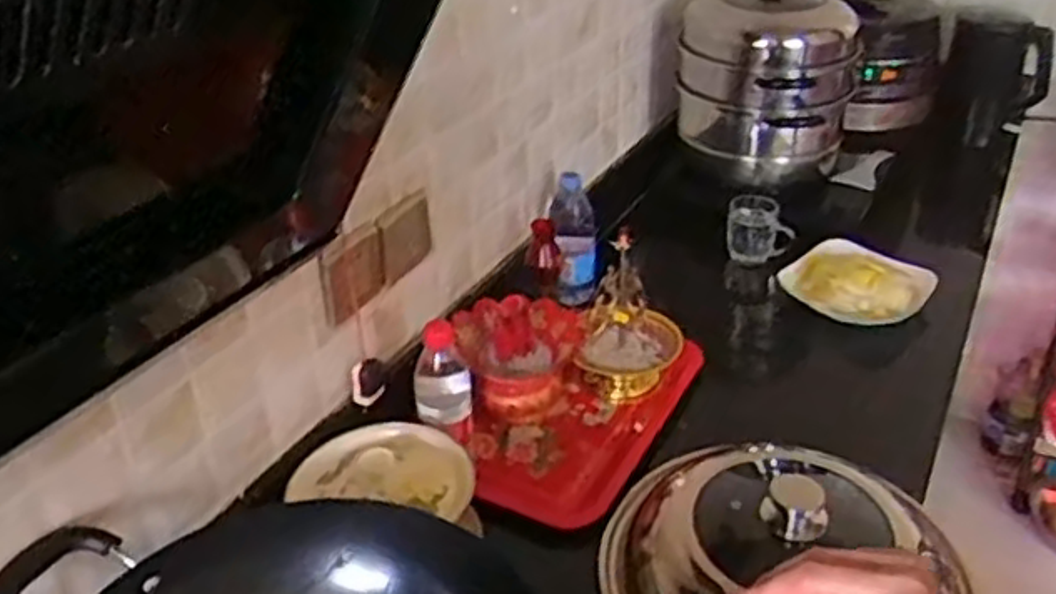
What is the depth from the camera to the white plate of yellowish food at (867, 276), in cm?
141.4
